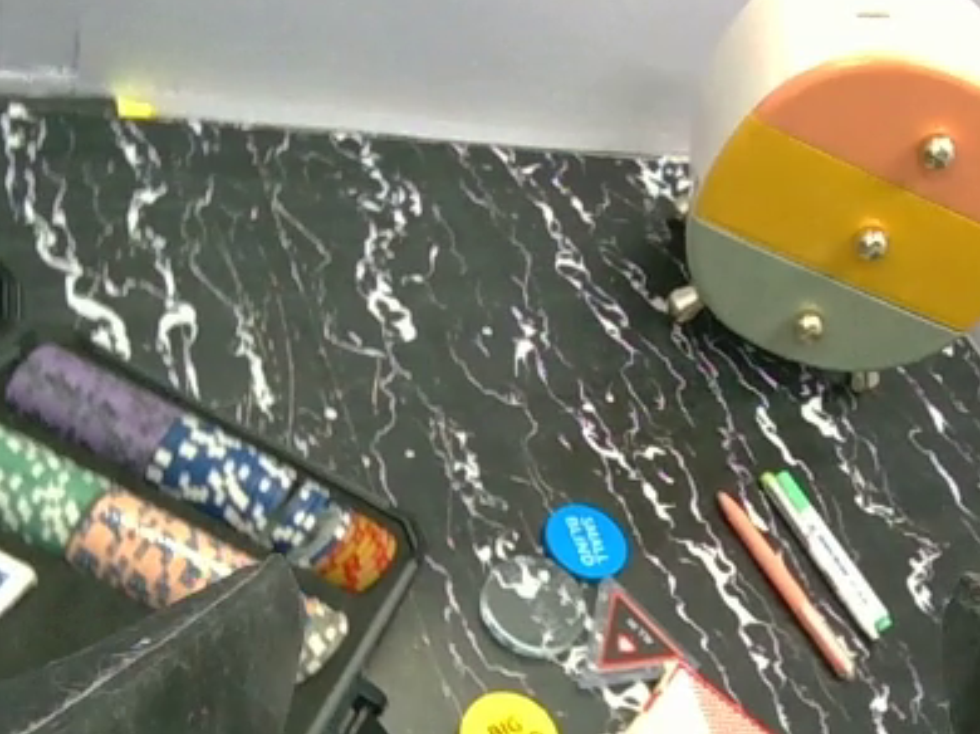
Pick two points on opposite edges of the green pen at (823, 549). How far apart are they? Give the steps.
Physical size ≈ 12.3 cm
Edges: (773, 474), (880, 632)
Apparent size = √((880 − 773)² + (632 − 474)²) = 191 px
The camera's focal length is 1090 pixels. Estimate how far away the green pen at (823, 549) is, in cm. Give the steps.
Depth = focal length × physical size / apparent size = 1090 × 12.3 / 191 = 70.2 cm
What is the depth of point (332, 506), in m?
0.501
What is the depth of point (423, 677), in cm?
53.0
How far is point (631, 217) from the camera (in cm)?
86.5
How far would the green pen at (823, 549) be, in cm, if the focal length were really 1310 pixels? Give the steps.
Depth = focal length × physical size / apparent size = 1310 × 12.3 / 191 = 84.4 cm
